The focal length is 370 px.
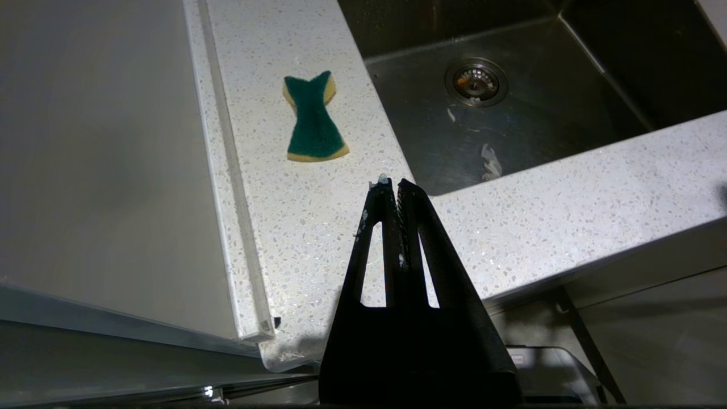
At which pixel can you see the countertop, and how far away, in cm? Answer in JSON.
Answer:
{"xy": [295, 227], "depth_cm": 32.4}

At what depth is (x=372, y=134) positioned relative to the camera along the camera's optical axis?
0.365m

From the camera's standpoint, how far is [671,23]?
0.512 meters

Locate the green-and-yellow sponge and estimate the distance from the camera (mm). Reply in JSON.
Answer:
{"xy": [313, 120], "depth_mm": 370}

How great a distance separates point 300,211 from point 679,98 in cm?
58.1

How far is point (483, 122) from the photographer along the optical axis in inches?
24.02

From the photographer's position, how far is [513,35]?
2.254ft

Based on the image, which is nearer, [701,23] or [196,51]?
[196,51]

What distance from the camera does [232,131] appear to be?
36.6 cm

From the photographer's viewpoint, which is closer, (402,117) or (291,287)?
(291,287)

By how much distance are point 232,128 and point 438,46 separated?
0.465 meters

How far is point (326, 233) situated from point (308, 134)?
0.106 m

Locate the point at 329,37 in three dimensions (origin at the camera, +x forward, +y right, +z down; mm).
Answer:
(420, -38, -197)

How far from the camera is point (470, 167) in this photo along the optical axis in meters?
0.573

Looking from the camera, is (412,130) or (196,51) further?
(412,130)

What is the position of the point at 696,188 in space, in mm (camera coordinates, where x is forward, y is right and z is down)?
(331, 301, -20)

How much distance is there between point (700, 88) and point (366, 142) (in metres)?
0.489

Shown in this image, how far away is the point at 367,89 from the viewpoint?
1.275 feet

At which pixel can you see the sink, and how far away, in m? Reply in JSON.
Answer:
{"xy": [511, 136], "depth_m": 0.597}

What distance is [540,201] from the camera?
0.325m
